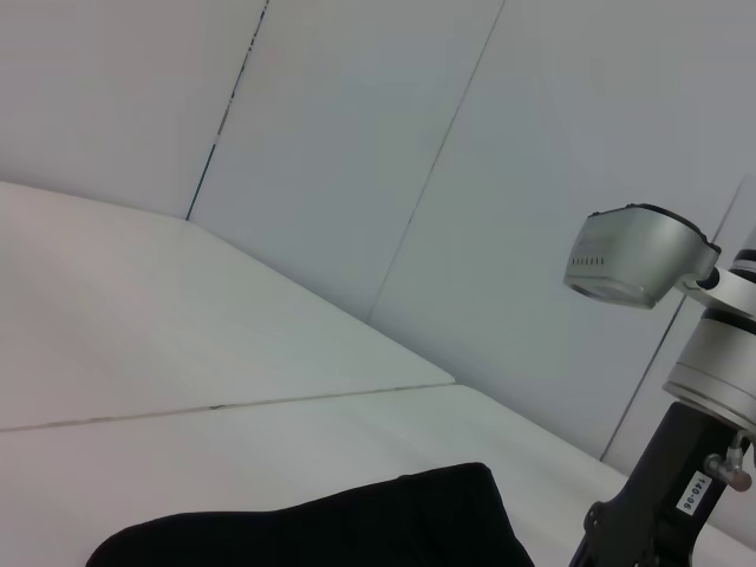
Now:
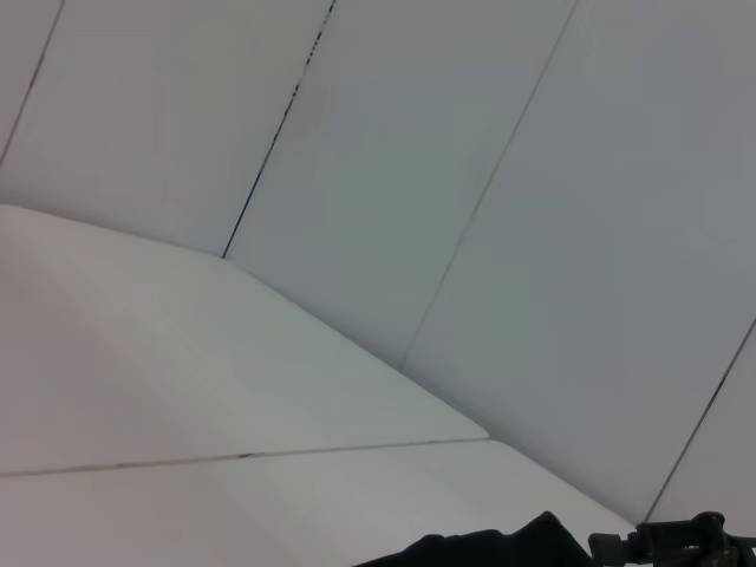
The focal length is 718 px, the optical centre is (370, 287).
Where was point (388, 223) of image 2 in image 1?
[350, 179]
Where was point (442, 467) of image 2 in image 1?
[410, 411]
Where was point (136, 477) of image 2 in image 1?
[112, 431]
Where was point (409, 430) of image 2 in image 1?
[377, 378]
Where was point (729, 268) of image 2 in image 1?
[679, 209]
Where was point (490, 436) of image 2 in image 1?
[456, 381]
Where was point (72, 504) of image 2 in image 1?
[51, 457]
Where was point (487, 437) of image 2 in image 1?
[453, 382]
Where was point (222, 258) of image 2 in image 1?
[187, 220]
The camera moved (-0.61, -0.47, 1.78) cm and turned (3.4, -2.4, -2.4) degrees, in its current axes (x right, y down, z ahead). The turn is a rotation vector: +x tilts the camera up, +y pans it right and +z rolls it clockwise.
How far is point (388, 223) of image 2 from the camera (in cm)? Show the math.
In image 1: (350, 179)
Lens distortion: small
With the camera's turn undone = (350, 179) rotated by (-3.4, 2.4, 2.4) degrees = (384, 222)
Disparity in x = 384 − 388 = -4 px, too small to triangulate
Depth ≈ 106.4 cm
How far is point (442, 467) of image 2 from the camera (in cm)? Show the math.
In image 1: (410, 411)
Lens distortion: small
With the camera's turn undone = (410, 411) rotated by (-3.4, 2.4, 2.4) degrees = (435, 458)
Disparity in y = 458 − 467 = -9 px, too small to triangulate
Depth ≈ 71.9 cm
